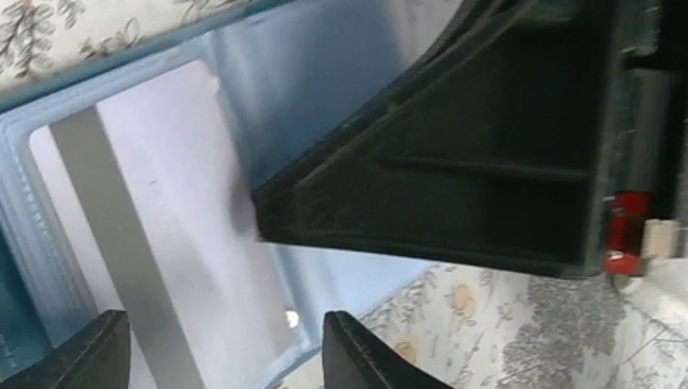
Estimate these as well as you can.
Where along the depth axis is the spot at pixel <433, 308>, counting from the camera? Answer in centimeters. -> About 26.2 cm from the camera.
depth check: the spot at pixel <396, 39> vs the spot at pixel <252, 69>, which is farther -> Looks like the spot at pixel <396, 39>.
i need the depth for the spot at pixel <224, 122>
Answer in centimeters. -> 17.4 cm.
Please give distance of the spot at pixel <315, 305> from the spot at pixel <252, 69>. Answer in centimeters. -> Roughly 7.2 cm.
